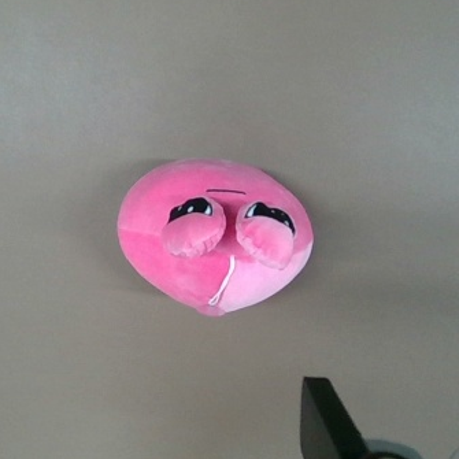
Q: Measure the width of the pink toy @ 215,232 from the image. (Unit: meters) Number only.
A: 0.169
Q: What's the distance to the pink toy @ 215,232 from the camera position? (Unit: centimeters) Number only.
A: 41.0
